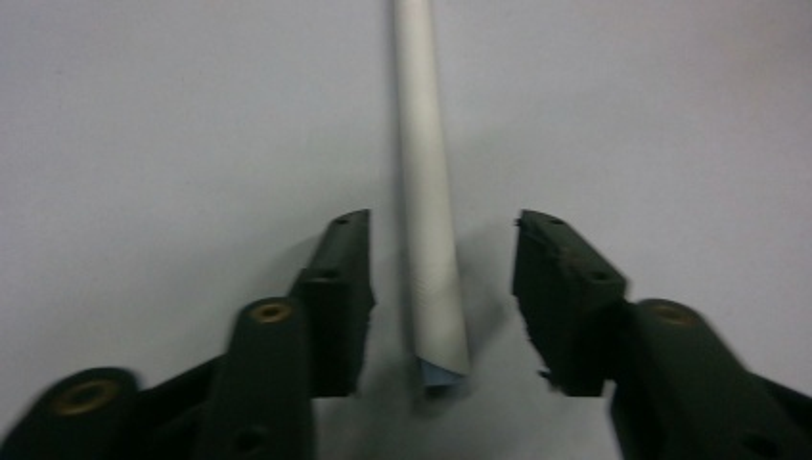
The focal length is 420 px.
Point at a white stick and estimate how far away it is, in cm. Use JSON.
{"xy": [441, 340], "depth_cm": 10.1}
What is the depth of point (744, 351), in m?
0.11
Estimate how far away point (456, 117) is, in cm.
13.6
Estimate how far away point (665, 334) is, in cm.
6.1
